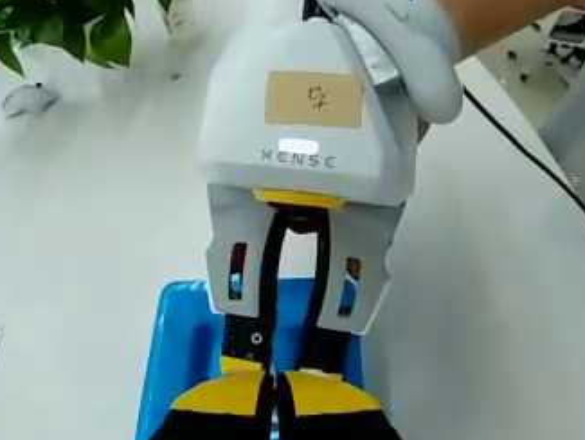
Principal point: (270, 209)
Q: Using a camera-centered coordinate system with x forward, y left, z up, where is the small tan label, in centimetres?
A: 9.8, -0.8, 2.7
